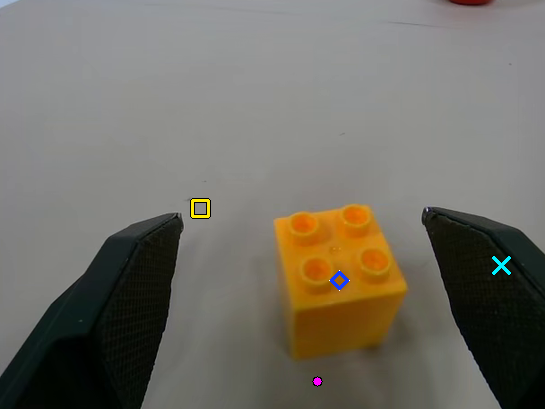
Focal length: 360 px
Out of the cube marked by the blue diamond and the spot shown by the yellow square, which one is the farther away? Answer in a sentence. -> It would be the spot shown by the yellow square.
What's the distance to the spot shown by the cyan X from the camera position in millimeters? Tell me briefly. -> About 68 mm from the camera.
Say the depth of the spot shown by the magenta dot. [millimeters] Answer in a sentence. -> It's 105 mm away.
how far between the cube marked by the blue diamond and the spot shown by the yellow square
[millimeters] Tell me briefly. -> 76 mm
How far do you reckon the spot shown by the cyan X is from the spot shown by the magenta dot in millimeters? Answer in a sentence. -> They're about 63 mm apart.
